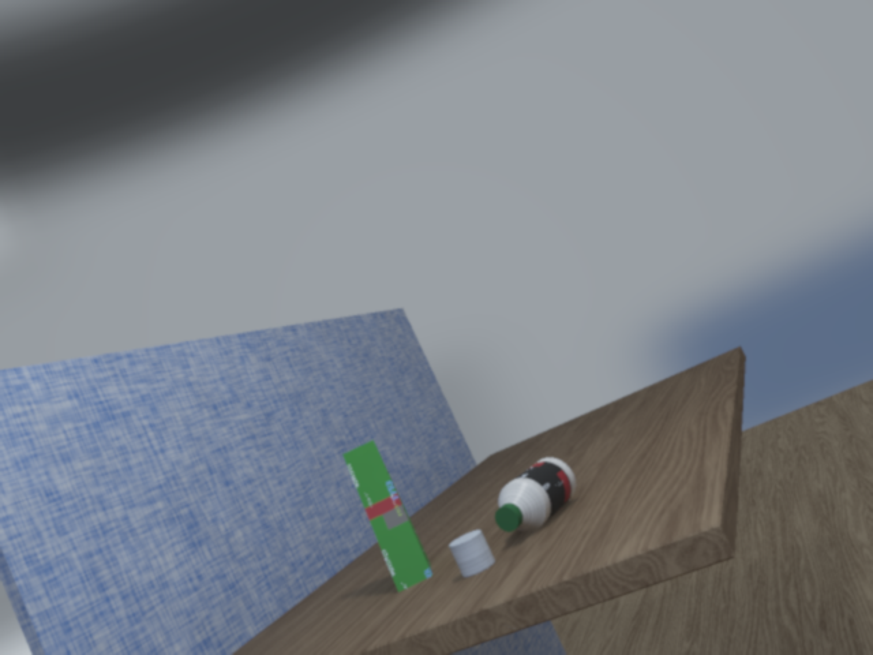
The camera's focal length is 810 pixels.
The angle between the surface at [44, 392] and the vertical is 0°.
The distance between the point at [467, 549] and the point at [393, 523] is 6.5 in.
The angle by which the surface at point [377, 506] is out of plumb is 27°.
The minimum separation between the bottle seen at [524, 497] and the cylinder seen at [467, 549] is 1.3 in.
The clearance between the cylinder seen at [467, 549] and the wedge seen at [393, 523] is 3.2 in.
